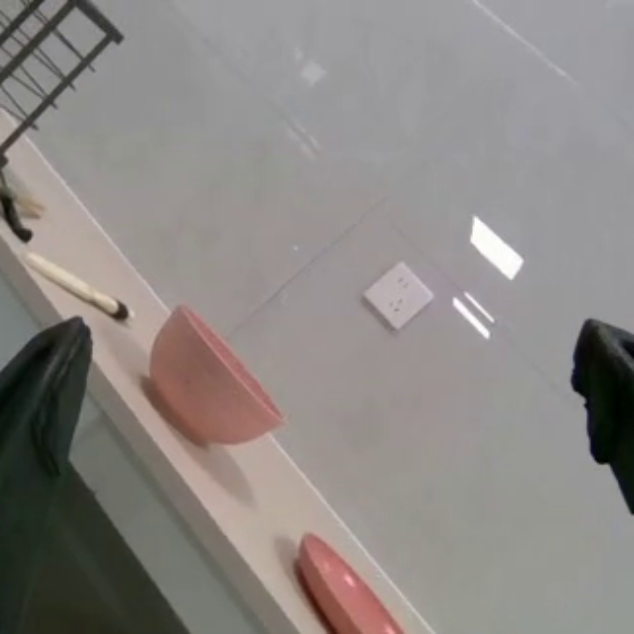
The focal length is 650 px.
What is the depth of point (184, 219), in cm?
122.5
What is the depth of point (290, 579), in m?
0.496
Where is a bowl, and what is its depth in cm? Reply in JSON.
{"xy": [207, 379], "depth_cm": 53.7}
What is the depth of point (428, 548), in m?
1.007
